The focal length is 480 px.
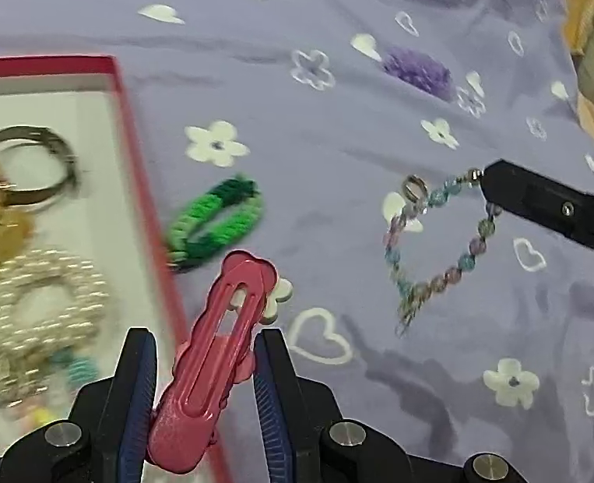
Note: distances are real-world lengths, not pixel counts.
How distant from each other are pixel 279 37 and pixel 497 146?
262 mm

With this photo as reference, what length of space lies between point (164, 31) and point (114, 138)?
5.28 inches

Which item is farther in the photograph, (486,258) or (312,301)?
(486,258)

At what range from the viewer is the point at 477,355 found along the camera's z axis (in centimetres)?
29.9

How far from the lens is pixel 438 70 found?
491 millimetres

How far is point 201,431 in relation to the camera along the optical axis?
0.350 ft

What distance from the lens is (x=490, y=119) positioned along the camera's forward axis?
0.55m

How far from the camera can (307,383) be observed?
100 millimetres

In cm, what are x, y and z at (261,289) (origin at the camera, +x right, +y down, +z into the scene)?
(-0.9, 1.2, 12.5)

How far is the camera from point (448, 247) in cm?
36.4

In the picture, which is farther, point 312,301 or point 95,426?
point 312,301

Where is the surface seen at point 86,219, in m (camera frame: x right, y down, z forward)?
(-0.114, -0.012, 0.244)

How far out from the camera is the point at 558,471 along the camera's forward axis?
0.26m

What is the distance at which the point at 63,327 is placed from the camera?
183 millimetres

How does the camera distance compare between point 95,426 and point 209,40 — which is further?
point 209,40

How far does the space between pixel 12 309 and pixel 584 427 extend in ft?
1.28

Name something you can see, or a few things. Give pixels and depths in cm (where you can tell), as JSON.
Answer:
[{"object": "dangling beaded bracelet", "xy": [448, 246]}, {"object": "pink hair clip", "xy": [213, 349], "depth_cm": 11.5}]

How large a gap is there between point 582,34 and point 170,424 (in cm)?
146.9
